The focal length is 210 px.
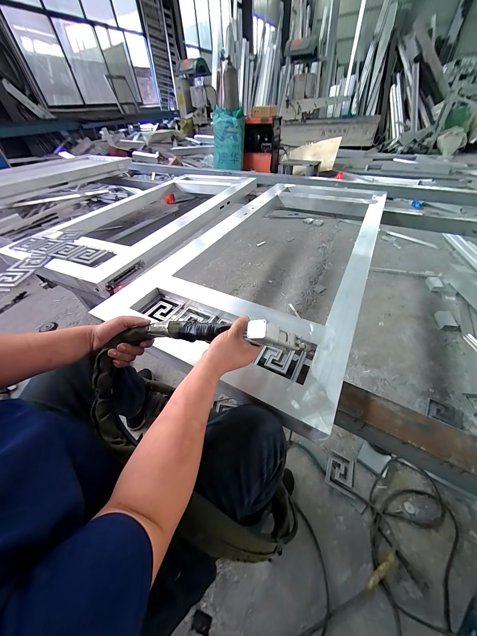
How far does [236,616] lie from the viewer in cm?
55.7

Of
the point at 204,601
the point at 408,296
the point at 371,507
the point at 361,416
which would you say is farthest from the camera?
the point at 408,296

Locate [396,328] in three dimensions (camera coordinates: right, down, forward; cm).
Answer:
(91.7, 5.8, 120.8)

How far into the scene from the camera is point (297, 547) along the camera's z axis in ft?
2.06

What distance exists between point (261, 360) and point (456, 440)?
41.0 cm

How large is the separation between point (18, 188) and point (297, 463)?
9.484ft

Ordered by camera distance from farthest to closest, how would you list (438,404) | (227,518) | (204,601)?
1. (438,404)
2. (204,601)
3. (227,518)

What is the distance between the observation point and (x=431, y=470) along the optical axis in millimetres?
425

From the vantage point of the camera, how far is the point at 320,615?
21.42 inches

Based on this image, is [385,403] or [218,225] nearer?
[385,403]

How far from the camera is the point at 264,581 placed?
59.8 cm

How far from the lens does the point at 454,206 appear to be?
5.358 feet

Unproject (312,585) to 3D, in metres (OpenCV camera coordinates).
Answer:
(0.207, 0.744, 0.581)

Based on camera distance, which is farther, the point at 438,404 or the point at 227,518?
the point at 438,404

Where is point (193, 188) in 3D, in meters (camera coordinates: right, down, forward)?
(-0.374, -1.076, 1.738)

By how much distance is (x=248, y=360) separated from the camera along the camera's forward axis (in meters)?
0.38

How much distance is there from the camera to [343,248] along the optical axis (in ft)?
5.96

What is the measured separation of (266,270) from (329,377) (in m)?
1.34

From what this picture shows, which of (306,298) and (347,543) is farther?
(306,298)

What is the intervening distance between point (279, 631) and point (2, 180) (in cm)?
304.1

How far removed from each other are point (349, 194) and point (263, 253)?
30.28 inches

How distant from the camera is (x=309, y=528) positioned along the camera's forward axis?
2.138ft

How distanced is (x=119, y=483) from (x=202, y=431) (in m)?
0.12
